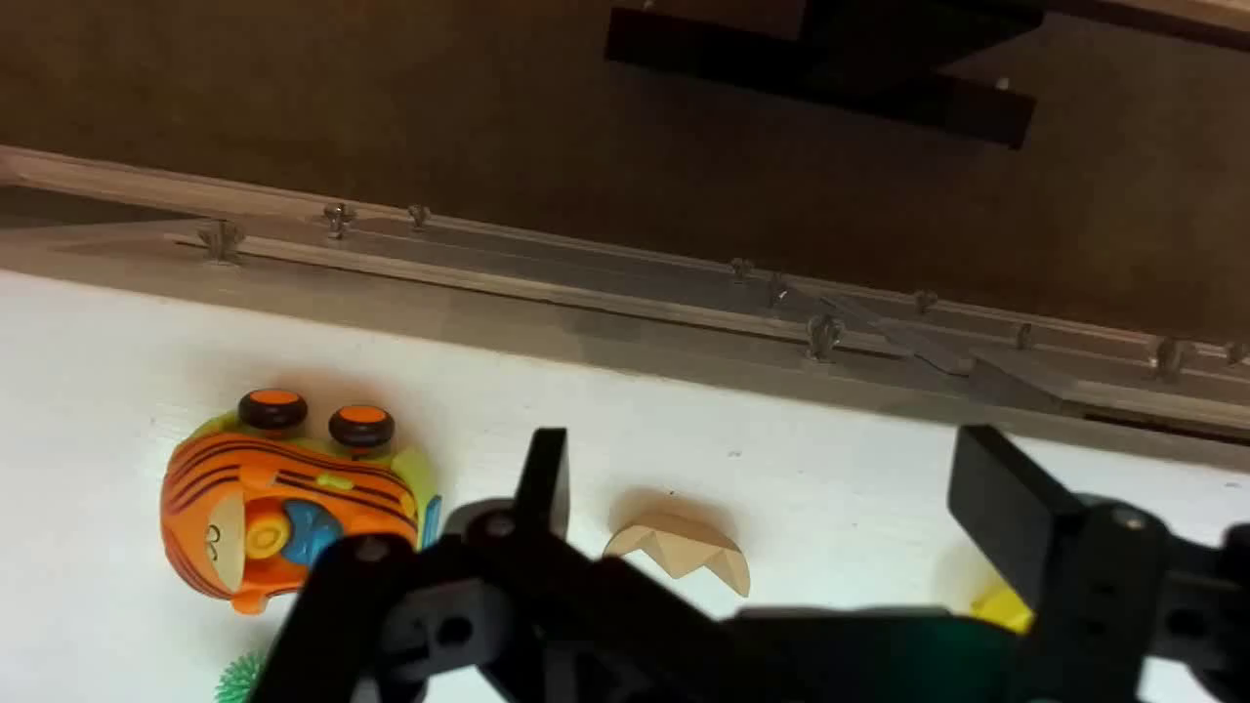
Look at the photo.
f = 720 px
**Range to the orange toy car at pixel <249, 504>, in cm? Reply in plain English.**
In this image, the depth of the orange toy car at pixel <249, 504> is roughly 30.9 centimetres.

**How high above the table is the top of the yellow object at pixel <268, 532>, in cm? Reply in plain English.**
Measured up from the table, the highest point of the yellow object at pixel <268, 532> is at 5.8 centimetres.

